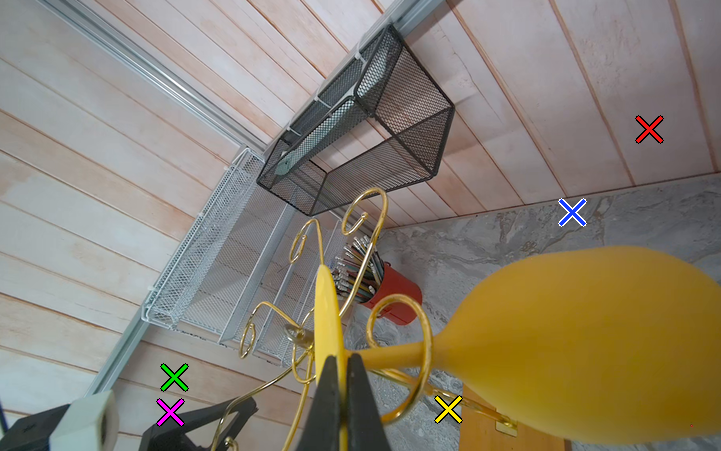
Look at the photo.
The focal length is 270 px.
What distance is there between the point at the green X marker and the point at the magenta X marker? roughly 6.1 cm
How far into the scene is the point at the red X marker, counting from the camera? Depth: 34.5 cm.
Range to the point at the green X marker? Estimated at 52.1 cm.
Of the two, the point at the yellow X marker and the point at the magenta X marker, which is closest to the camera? The nearer one is the point at the yellow X marker.
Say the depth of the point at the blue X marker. 43.4 cm, roughly.
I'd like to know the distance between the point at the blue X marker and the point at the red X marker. 12.9 cm or so.
